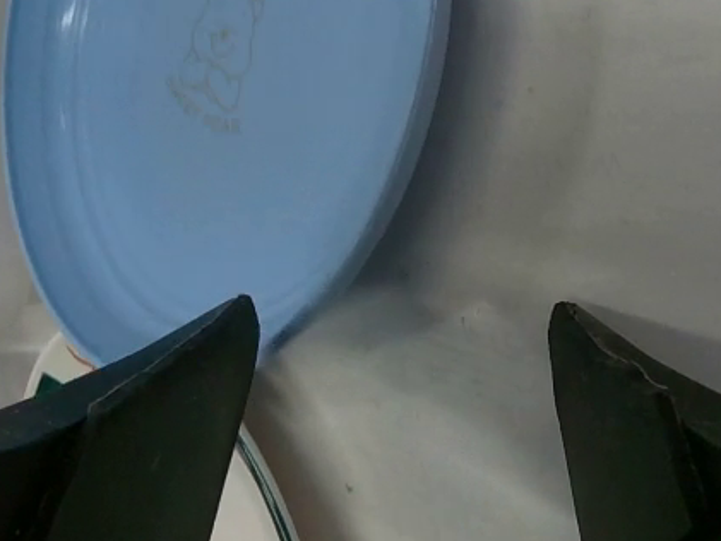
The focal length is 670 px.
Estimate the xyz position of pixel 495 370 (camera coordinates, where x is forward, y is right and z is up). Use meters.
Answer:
(0.160, 0.033, -0.024)

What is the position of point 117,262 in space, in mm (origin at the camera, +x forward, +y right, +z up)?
(241, -83, 3)

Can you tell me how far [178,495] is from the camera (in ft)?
0.357

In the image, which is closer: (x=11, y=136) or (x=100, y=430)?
(x=100, y=430)

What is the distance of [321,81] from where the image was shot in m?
0.184

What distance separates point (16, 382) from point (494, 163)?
31.1 cm

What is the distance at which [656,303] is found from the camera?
0.130m

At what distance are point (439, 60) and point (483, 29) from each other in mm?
20

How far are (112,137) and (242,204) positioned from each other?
0.073 metres

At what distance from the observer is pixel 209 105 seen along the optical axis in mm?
215

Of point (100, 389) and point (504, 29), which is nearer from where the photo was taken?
point (100, 389)

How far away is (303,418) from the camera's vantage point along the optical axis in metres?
0.210

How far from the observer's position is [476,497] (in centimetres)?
16.7

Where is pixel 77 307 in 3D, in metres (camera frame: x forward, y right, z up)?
(0.233, -0.093, -0.012)

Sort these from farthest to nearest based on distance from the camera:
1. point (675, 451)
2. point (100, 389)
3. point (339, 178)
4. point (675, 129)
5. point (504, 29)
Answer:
point (339, 178), point (504, 29), point (675, 129), point (100, 389), point (675, 451)

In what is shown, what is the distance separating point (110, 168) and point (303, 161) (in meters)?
0.096

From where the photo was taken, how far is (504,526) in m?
0.162

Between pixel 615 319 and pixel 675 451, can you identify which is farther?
pixel 615 319

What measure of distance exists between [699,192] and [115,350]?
17.3 cm

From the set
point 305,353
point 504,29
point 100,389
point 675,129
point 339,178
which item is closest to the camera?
point 100,389

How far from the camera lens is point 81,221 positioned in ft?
0.823

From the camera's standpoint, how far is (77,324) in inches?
8.95

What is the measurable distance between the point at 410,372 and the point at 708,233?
0.085 metres
